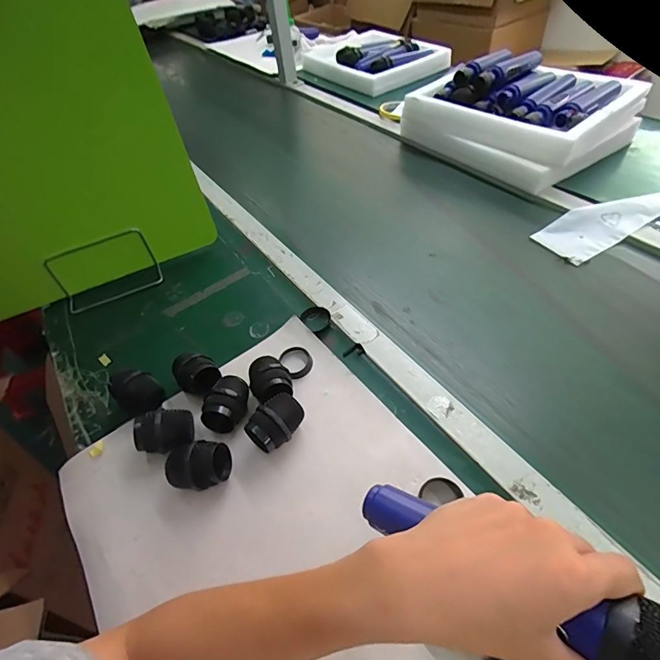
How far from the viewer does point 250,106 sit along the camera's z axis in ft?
3.790

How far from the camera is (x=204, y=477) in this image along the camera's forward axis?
1.349ft

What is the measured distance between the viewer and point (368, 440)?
440 mm

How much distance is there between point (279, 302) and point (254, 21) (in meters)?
1.796

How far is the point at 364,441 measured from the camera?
44.0 centimetres

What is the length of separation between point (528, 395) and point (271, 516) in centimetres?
38.2

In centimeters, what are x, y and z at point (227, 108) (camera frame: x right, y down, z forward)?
(-29.4, -63.5, 117.9)

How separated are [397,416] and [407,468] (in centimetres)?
6.4

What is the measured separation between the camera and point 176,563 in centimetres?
38.8

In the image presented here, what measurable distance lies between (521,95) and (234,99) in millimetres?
803

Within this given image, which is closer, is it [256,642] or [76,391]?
[256,642]

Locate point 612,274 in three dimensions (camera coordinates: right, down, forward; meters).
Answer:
(0.403, -0.079, 0.592)

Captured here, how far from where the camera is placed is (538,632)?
0.660 feet

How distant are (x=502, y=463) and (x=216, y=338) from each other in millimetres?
384

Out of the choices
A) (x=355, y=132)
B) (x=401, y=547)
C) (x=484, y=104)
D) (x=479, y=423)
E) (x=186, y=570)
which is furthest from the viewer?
(x=355, y=132)

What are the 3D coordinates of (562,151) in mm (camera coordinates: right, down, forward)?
(379, -291, 676)

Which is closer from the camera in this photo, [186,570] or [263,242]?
[186,570]

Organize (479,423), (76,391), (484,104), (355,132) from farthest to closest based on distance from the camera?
1. (355,132)
2. (484,104)
3. (76,391)
4. (479,423)

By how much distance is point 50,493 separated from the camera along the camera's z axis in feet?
3.005

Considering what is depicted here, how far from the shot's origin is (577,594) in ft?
0.650

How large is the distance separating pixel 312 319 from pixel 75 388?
34.2 centimetres

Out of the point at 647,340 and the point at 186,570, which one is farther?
the point at 647,340

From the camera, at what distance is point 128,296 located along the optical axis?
0.668 meters
